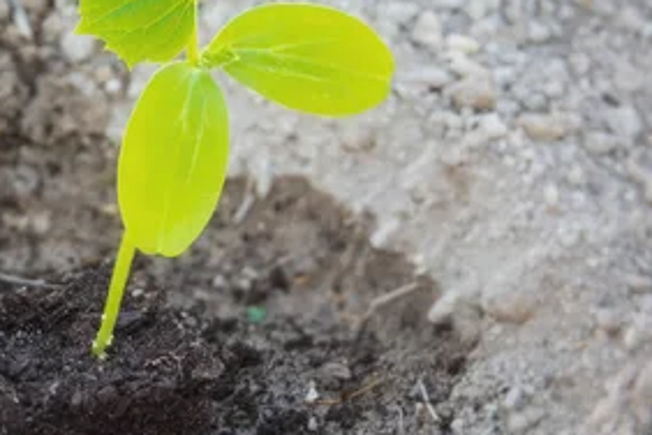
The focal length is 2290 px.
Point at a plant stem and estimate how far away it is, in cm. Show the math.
Pixel: (114, 297)
Opposite edges: (98, 357), (128, 237)
Apparent span = sqrt((128 - 98)**2 + (357 - 237)**2) = 124 px
True span ~ 3.0 cm
Distance = focal length * true span / apparent span = 2290 * 3.0 / 124 = 55.4 cm
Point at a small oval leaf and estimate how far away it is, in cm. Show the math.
Pixel: (174, 160)
Opposite edges: (158, 253), (190, 65)
Apparent span = sqrt((190 - 158)**2 + (253 - 65)**2) = 191 px
True span ~ 4.3 cm
Distance = focal length * true span / apparent span = 2290 * 4.3 / 191 = 51.6 cm
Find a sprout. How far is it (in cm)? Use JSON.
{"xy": [153, 21], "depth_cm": 52.1}
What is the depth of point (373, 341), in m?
0.613
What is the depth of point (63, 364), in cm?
57.0
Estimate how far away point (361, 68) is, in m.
0.511
